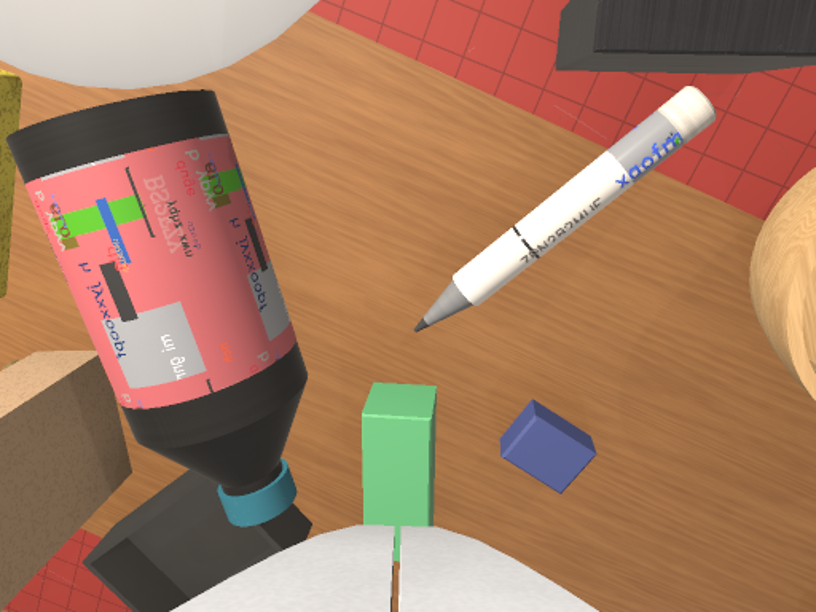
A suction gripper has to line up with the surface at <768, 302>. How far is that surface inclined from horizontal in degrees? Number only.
84
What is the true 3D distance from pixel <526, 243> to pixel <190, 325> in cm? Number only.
12.4
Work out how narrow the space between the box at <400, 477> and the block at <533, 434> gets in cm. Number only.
2.9
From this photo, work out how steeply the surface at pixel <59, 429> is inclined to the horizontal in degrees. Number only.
90
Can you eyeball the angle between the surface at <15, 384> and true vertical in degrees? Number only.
0
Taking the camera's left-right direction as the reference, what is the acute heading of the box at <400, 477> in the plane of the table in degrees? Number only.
90
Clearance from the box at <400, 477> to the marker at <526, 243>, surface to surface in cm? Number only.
2.8
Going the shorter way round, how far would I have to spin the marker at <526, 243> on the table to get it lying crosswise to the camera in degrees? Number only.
42
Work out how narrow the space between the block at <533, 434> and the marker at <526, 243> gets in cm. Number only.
5.1
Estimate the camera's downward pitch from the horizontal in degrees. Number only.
71
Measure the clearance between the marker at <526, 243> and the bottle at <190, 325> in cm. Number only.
4.7
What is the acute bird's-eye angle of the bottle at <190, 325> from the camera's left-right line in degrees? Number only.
75
